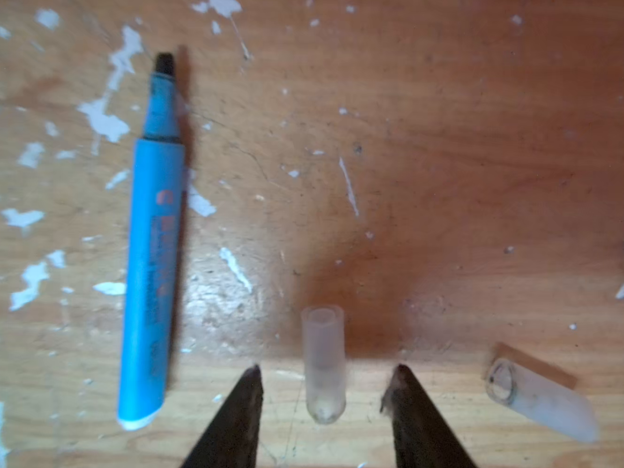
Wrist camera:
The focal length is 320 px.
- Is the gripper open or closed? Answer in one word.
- Open
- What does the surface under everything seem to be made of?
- It seems to be made of wood.
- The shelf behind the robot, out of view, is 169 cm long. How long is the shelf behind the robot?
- 169 cm
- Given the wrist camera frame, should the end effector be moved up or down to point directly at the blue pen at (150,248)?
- Up
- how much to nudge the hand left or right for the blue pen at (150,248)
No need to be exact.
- Left by 0.06 m
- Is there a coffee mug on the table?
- No, there is no coffee mug in view.
